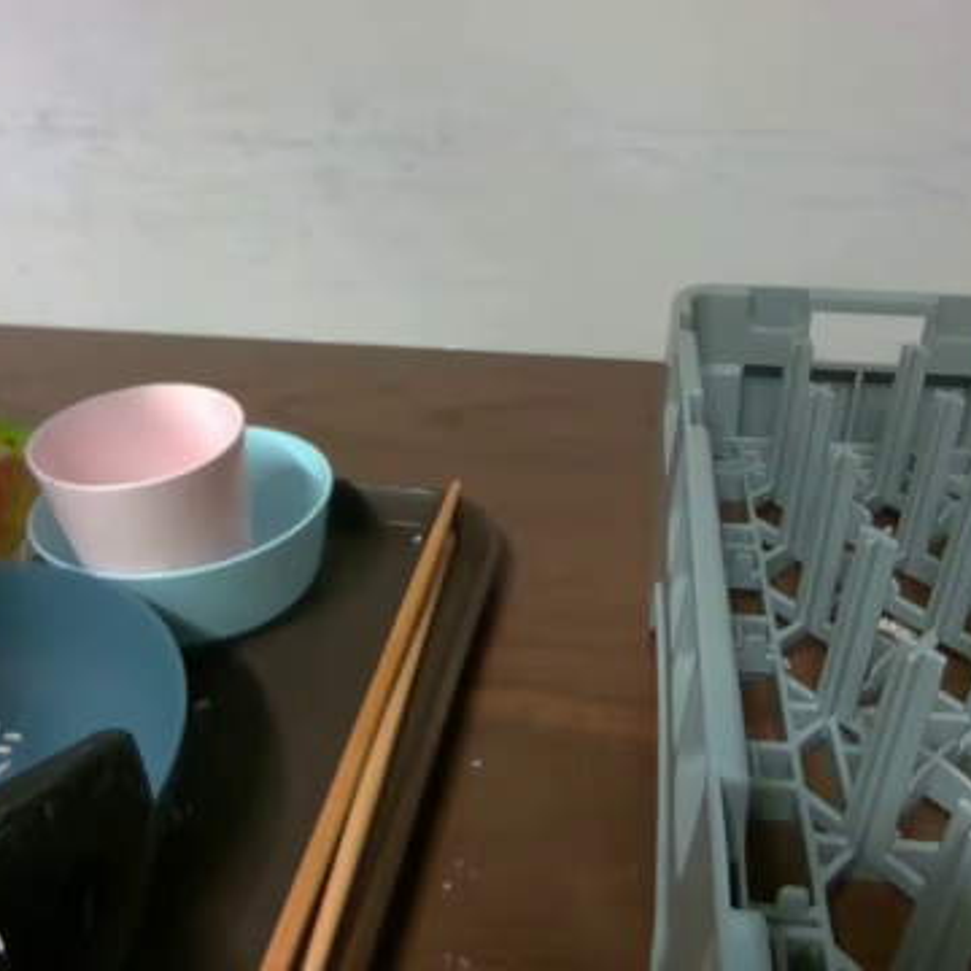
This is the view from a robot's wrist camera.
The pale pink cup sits 0.308 m from the gripper's fingertips.
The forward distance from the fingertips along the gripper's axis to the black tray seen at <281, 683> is 0.202 m.
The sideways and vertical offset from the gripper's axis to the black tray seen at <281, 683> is 0.110 m to the left and 0.140 m down.
